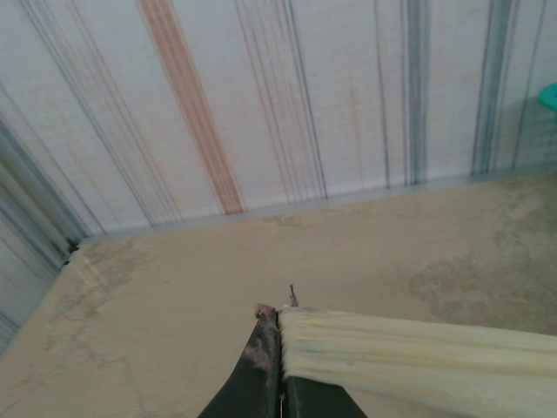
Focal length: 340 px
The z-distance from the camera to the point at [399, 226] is 39 cm.
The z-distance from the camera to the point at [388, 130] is 43 cm.
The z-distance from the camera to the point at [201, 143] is 45 cm.
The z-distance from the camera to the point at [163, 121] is 44 cm.
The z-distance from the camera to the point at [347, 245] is 39 cm.
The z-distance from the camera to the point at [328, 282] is 35 cm.
